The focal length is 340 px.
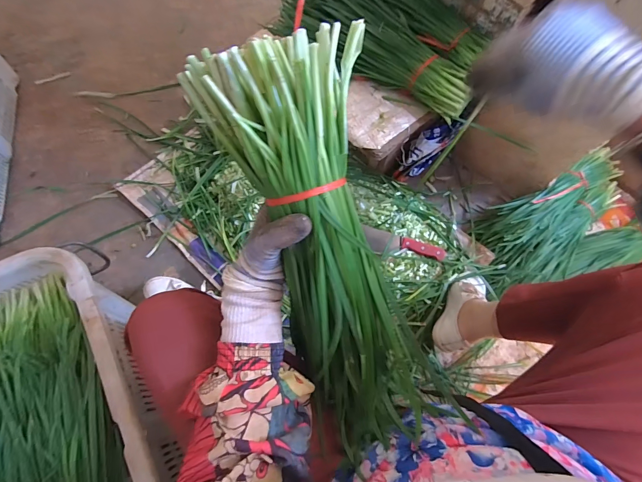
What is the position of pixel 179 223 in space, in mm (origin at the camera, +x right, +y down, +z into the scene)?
(-391, -47, 933)

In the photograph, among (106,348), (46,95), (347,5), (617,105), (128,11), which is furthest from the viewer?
(128,11)

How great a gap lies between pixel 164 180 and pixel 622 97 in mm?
987

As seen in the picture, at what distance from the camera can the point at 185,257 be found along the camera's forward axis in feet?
2.977

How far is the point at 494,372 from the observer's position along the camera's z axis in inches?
33.04

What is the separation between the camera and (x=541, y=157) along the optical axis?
0.863 meters

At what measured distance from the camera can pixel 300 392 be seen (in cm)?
34.9

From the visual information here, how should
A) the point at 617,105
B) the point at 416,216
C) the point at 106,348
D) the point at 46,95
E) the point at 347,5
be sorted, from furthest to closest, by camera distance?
the point at 46,95
the point at 416,216
the point at 347,5
the point at 106,348
the point at 617,105

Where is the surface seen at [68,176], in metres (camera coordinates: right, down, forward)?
(-0.724, -0.186, 0.967)

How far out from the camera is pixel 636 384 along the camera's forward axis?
1.243 feet

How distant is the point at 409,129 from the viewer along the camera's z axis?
723 mm

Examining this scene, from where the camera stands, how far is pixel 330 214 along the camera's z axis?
31.2 cm

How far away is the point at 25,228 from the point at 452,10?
3.938 feet

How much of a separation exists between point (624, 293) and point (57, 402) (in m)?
0.766

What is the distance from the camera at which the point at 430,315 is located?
83.8cm

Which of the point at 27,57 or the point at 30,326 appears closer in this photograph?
the point at 30,326

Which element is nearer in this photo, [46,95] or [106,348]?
[106,348]

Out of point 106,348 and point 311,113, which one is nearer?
point 311,113

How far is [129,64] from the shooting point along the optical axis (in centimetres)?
127.1

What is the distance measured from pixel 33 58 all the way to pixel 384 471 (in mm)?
1508

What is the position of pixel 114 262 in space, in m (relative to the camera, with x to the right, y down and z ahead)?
(-0.541, 0.057, 0.887)

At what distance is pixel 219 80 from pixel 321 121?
0.086 metres

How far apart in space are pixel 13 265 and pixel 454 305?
87.0cm
